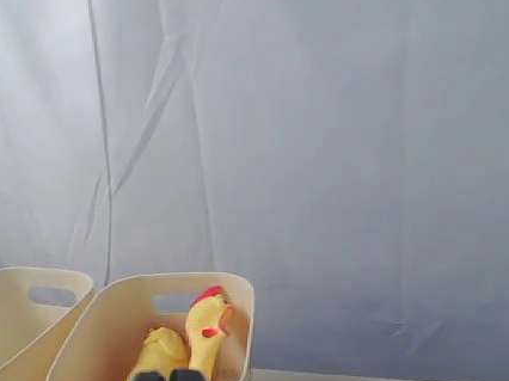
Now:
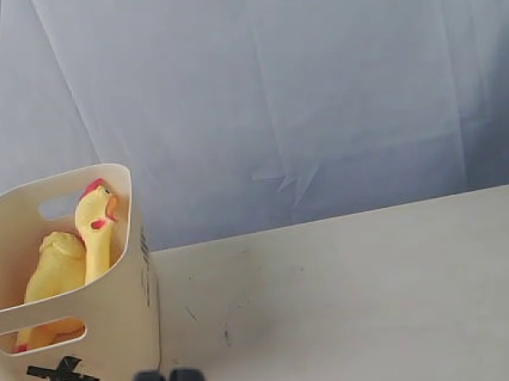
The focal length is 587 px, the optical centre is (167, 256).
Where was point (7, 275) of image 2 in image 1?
[108, 360]
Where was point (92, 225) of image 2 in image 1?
[203, 332]
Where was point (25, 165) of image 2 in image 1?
[143, 251]
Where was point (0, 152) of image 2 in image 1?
[123, 233]
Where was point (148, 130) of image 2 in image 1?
[271, 246]
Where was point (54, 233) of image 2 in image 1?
[161, 328]
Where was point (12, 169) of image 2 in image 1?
[129, 251]
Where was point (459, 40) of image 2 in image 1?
out of view
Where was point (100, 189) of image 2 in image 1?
[219, 297]
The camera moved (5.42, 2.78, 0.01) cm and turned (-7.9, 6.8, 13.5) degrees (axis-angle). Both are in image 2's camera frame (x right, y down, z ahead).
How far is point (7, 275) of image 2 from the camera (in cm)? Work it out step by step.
Same point in image 1: (108, 360)
Lens distortion: small
With the camera's turn undone = (108, 360) rotated by (7.9, -6.8, -13.5) degrees = (55, 299)
Disparity in x = 55 − 7 = 48 px
Pixels from centre = 55 − 167 = -112 px
Depth = (focal length × move right − pixels from centre × move ahead) ÷ disparity = (587 × 5.42 − (-112) × 0.01) ÷ 48 = (3181.54 − (-1.12)) ÷ 48 = 3182.66 ÷ 48 = 66.3 cm
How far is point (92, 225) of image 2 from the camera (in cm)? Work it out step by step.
Same point in image 1: (203, 332)
Lens distortion: small
With the camera's turn undone = (203, 332) rotated by (7.9, -6.8, -13.5) degrees = (141, 249)
Disparity in x = 141 − 92 = 49 px
Pixels from centre = 141 − 167 = -26 px
Depth = (focal length × move right − pixels from centre × move ahead) ÷ disparity = (587 × 5.42 − (-26) × 0.01) ÷ 49 = (3181.54 − (-0.26)) ÷ 49 = 3181.8 ÷ 49 = 64.9 cm
